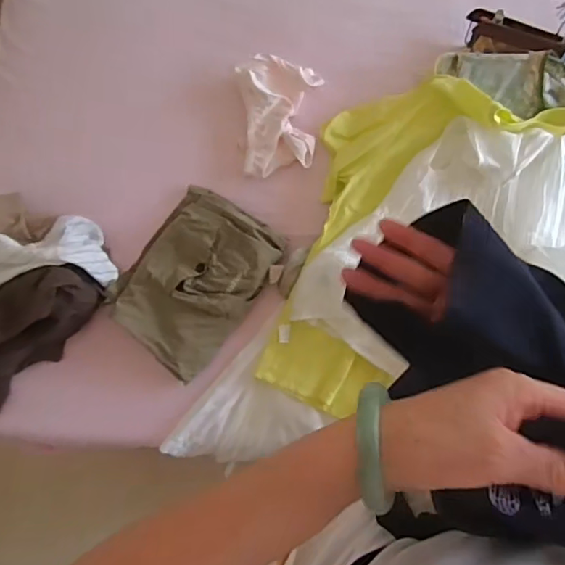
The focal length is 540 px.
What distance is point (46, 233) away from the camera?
0.967 meters

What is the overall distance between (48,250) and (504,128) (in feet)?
2.425

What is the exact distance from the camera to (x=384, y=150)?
2.879 ft

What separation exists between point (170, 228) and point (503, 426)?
2.481ft

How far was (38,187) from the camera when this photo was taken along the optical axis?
3.666 ft

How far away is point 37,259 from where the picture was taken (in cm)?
89.5

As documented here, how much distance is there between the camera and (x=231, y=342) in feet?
3.068

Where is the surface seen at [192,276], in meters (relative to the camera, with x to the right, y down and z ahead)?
(-0.136, -0.013, 0.924)

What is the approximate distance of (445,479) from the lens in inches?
10.25

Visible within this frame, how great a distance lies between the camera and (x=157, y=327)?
940mm

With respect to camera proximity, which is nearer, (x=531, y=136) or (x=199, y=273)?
(x=531, y=136)

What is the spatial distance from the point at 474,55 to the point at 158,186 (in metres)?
0.646

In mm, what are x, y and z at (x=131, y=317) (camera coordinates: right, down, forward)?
(-231, 52, 939)

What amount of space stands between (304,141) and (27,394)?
63.9 cm

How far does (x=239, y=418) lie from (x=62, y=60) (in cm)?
76.1

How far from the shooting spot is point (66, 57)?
1.110m

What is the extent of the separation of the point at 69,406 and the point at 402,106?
0.787 metres

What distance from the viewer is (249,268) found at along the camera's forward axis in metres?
0.904

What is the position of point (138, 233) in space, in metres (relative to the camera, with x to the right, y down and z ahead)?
(-0.261, -0.099, 1.099)
